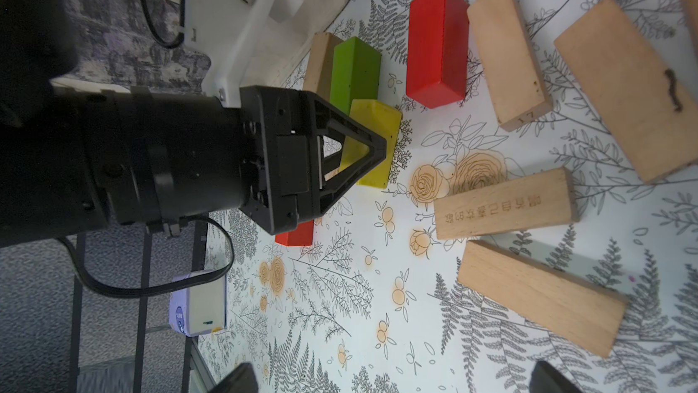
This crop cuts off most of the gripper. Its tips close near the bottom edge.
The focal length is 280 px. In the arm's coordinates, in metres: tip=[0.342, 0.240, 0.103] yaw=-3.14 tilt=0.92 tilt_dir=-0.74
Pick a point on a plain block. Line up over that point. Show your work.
Plain block: pixel (666, 138)
Spot straight below the gripper: (505, 324)
Gap right in the image: about 0.072 m
Gap up in the image: about 0.081 m
Image right, in the arm's axes = (cos(yaw), sin(yaw)) = (cos(-3.14), sin(-3.14)) = (-1.000, -0.002)
Image up, in the arm's axes = (-sin(yaw), cos(yaw)) = (0.002, -1.000)
Move = gap right * image right + gap up * image up = 0.072 * (-1.000, -0.002) + 0.081 * (0.002, -1.000) = (-0.072, -0.081) m
New position = tip + move = (0.342, 0.240) + (-0.072, -0.081) = (0.270, 0.159) m
Distance to move = sqrt((-0.072)^2 + (-0.081)^2) = 0.108 m
Already lined up (within 0.02 m)? 0.108 >= 0.02, so no
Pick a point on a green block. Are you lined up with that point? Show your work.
Green block: pixel (356, 58)
Spot straight below the gripper: (505, 324)
Gap right in the image: about -0.101 m
Gap up in the image: about 0.183 m
Image right, in the arm's axes = (cos(yaw), sin(yaw)) = (cos(-3.14), sin(-3.14)) = (-1.000, -0.002)
Image up, in the arm's axes = (-sin(yaw), cos(yaw)) = (0.002, -1.000)
Move = gap right * image right + gap up * image up = -0.101 * (-1.000, -0.002) + 0.183 * (0.002, -1.000) = (0.101, -0.183) m
New position = tip + move = (0.342, 0.240) + (0.101, -0.183) = (0.443, 0.057) m
Distance to move = sqrt(0.101^2 + (-0.183)^2) = 0.209 m
Lined up (within 0.02 m)? 0.209 >= 0.02, so no
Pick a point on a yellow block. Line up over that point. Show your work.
Yellow block: pixel (375, 116)
Spot straight below the gripper: (505, 324)
Gap right in the image: about -0.081 m
Gap up in the image: about 0.133 m
Image right, in the arm's axes = (cos(yaw), sin(yaw)) = (cos(-3.14), sin(-3.14)) = (-1.000, -0.002)
Image up, in the arm's axes = (-sin(yaw), cos(yaw)) = (0.002, -1.000)
Move = gap right * image right + gap up * image up = -0.081 * (-1.000, -0.002) + 0.133 * (0.002, -1.000) = (0.081, -0.133) m
New position = tip + move = (0.342, 0.240) + (0.081, -0.133) = (0.423, 0.107) m
Distance to move = sqrt(0.081^2 + (-0.133)^2) = 0.156 m
Already lined up (within 0.02 m)? 0.156 >= 0.02, so no
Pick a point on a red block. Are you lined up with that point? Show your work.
Red block: pixel (440, 21)
Spot straight below the gripper: (505, 324)
Gap right in the image: about -0.019 m
Gap up in the image: about 0.166 m
Image right, in the arm's axes = (cos(yaw), sin(yaw)) = (cos(-3.14), sin(-3.14)) = (-1.000, -0.002)
Image up, in the arm's axes = (-sin(yaw), cos(yaw)) = (0.002, -1.000)
Move = gap right * image right + gap up * image up = -0.019 * (-1.000, -0.002) + 0.166 * (0.002, -1.000) = (0.019, -0.166) m
New position = tip + move = (0.342, 0.240) + (0.019, -0.166) = (0.361, 0.074) m
Distance to move = sqrt(0.019^2 + (-0.166)^2) = 0.167 m
Lined up (within 0.02 m)? 0.167 >= 0.02, so no
